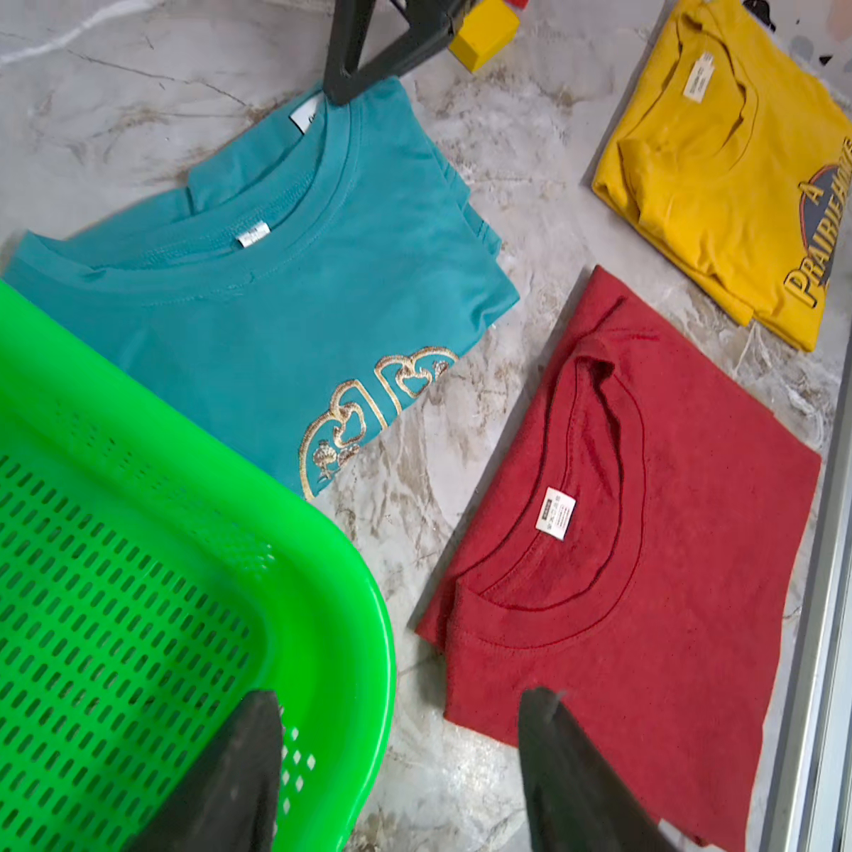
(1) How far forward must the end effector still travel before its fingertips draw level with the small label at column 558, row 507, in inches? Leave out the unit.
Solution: 7
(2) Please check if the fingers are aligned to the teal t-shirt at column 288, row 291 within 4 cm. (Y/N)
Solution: N
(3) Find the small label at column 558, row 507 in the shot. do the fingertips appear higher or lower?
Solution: lower
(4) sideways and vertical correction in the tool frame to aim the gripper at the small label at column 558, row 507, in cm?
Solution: right 9, down 8
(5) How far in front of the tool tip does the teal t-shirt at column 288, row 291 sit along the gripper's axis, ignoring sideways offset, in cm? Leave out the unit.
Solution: 21
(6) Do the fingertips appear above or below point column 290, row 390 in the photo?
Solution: below
